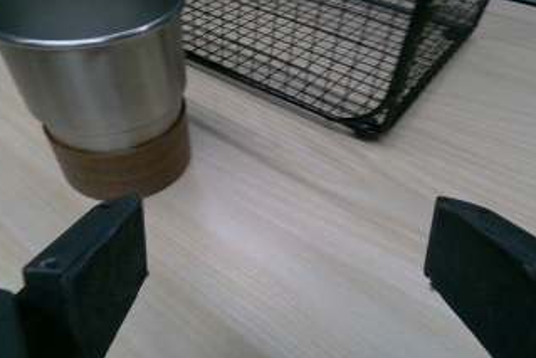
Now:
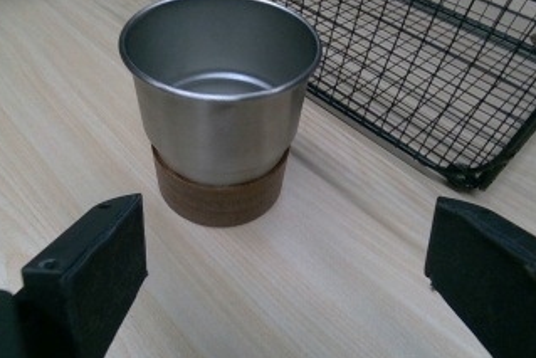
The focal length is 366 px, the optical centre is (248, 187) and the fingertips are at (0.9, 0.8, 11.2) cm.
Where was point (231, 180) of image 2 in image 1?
[124, 143]
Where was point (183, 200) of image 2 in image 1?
[81, 175]
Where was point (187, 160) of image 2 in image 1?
[73, 125]
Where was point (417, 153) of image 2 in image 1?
[321, 110]
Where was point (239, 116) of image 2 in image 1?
[113, 63]
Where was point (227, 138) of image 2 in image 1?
[107, 90]
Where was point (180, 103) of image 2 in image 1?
[51, 56]
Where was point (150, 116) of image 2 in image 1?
[27, 84]
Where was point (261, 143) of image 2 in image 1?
[144, 94]
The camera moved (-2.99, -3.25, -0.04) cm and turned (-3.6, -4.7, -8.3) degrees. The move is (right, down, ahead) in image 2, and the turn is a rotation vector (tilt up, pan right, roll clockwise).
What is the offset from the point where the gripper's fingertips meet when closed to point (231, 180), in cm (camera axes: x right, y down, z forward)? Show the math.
Match in image 1: (124, 143)
Lens distortion: small
Corrected for the turn = (124, 143) rotated by (3.6, 4.7, 8.3) degrees = (165, 106)
Disparity in y = 106 - 180 = -74 px
Pixels from centre = 106 - 187 = -81 px
Depth = (focal length * move down - pixels from centre * move ahead) / disparity = (366 * (-3.25) - (-81) * (-0.04)) / (-74) = (-1189.5 - 3.24) / (-74) = -1192.74 / (-74) = 16.1 cm
Right of the camera = (x - centre x) * depth / focal length = (231 - 248) * 16.1 / 366 = -0.7 cm
Down from the camera = (y - centre y) * depth / focal length = (180 - 187) * 16.1 / 366 = -0.3 cm
Offset = (right, down, depth) - fingertips = (-0.7, -0.3, 16.1) - (0.9, 0.8, 11.2) = (-1.6, -1.1, 4.9) cm
Between the fingers? no
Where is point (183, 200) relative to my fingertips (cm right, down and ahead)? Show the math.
Match in image 1: (81, 175)
Lens distortion: small
Corrected for the turn = (81, 175) rotated by (3.6, 4.7, 8.3) degrees = (120, 131)
Disparity in y = 131 - 200 = -69 px
Pixels from centre = 131 - 187 = -56 px
Depth = (focal length * move down - pixels from centre * move ahead) / disparity = (366 * (-3.25) - (-56) * (-0.04)) / (-69) = (-1189.5 - 2.24) / (-69) = -1191.74 / (-69) = 17.3 cm
Right of the camera = (x - centre x) * depth / focal length = (183 - 248) * 17.3 / 366 = -3.1 cm
Down from the camera = (y - centre y) * depth / focal length = (200 - 187) * 17.3 / 366 = 0.6 cm
Offset = (right, down, depth) - fingertips = (-3.1, 0.6, 17.3) - (0.9, 0.8, 11.2) = (-4.0, -0.2, 6.1) cm
Between the fingers? no
